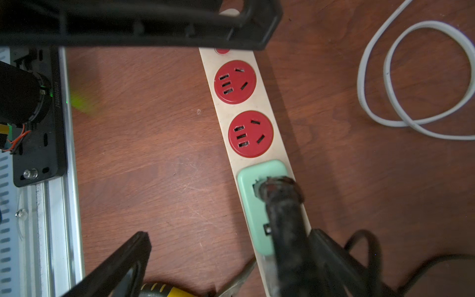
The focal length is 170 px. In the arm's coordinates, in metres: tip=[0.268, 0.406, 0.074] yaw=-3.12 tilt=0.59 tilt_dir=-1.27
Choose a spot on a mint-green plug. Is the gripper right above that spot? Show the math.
Mint-green plug: at (252, 196)
Where the gripper would land: (242, 210)
Error right in the picture ≈ 0.011 m
Error up in the picture ≈ 0.021 m
Picture right, in the arm's axes = (cos(yaw), sin(yaw)) = (cos(-3.12), sin(-3.12)) = (-1.000, -0.022)
Picture up, in the arm's axes = (-sin(yaw), cos(yaw)) = (0.022, -1.000)
Move = error right * picture right + error up * picture up = 0.011 * (-1.000, -0.022) + 0.021 * (0.022, -1.000) = (-0.011, -0.021) m
Target = tip + move = (0.268, 0.406) + (-0.011, -0.021) = (0.257, 0.385) m
Length of the move = sqrt((-0.011)^2 + (-0.021)^2) = 0.024 m
Lined up (within 0.02 m)? 0.024 >= 0.02, so no
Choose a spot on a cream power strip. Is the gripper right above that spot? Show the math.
Cream power strip: at (259, 108)
Where the gripper would land: (242, 210)
Error right in the picture ≈ 0.016 m
Error up in the picture ≈ 0.081 m
Picture right, in the arm's axes = (cos(yaw), sin(yaw)) = (cos(-3.12), sin(-3.12)) = (-1.000, -0.022)
Picture up, in the arm's axes = (-sin(yaw), cos(yaw)) = (0.022, -1.000)
Move = error right * picture right + error up * picture up = 0.016 * (-1.000, -0.022) + 0.081 * (0.022, -1.000) = (-0.014, -0.081) m
Target = tip + move = (0.268, 0.406) + (-0.014, -0.081) = (0.254, 0.325) m
Length of the move = sqrt((-0.014)^2 + (-0.081)^2) = 0.082 m
Lined up (within 0.02 m)? 0.082 >= 0.02, so no
